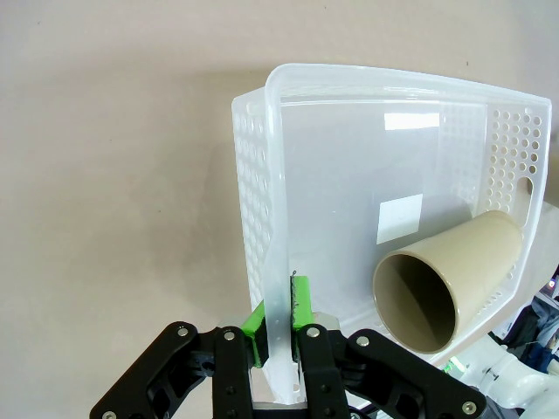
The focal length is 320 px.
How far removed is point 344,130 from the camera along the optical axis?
206 mm

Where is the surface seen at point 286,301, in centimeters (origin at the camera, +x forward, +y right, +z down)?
(12.7, 0.3, 3.6)

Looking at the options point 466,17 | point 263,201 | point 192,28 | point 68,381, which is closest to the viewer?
point 263,201

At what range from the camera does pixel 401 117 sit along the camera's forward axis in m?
0.220

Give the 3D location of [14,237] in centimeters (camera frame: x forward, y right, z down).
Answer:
(15.4, -17.2, 1.6)

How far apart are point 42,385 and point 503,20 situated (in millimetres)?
586

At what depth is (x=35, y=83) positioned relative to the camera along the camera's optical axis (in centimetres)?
13.4

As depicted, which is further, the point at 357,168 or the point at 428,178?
the point at 428,178

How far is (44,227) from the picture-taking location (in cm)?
16.2

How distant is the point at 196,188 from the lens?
0.629 ft

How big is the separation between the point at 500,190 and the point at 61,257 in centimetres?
37.8

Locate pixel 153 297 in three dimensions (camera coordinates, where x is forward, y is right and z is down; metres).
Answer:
(0.203, -0.087, 0.058)

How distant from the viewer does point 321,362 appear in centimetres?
9.1

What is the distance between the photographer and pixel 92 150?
0.527 ft

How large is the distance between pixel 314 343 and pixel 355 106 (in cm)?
16.1

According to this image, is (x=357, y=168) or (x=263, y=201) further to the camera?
(x=357, y=168)

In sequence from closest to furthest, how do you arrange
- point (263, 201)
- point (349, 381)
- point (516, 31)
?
point (349, 381) < point (263, 201) < point (516, 31)

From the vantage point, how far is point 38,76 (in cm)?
13.3

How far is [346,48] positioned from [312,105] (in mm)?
52

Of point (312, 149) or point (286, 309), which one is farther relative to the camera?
point (312, 149)

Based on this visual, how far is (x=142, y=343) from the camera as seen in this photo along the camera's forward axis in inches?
8.32

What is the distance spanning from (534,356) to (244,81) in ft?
10.436

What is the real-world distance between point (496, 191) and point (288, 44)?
244 mm
